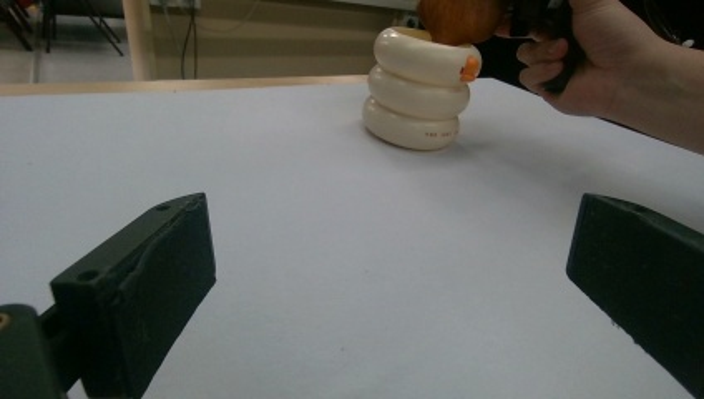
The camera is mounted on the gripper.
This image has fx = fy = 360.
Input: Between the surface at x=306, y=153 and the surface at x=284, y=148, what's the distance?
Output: ~0.020 metres
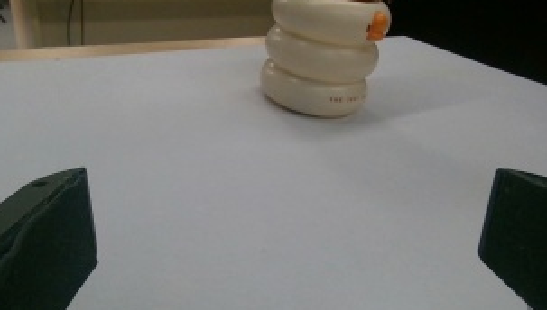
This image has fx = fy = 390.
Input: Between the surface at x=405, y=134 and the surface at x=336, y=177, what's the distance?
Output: ~0.117 metres
